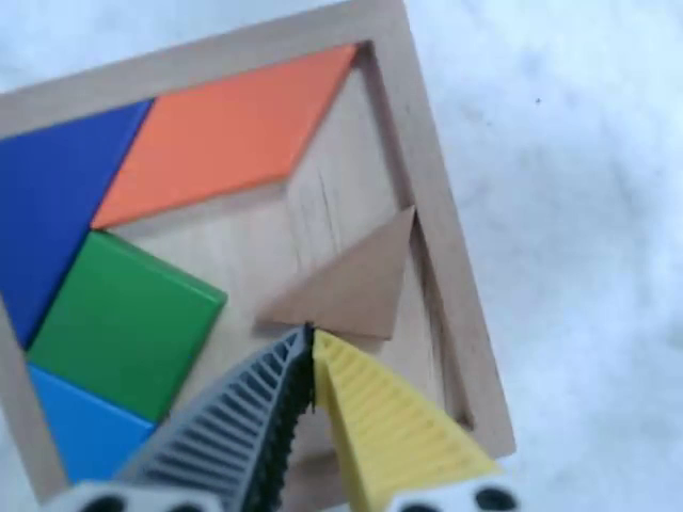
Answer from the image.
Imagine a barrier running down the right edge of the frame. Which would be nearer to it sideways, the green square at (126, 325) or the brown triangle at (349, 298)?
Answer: The brown triangle.
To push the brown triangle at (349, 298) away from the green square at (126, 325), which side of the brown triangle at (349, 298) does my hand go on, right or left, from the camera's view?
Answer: Left.
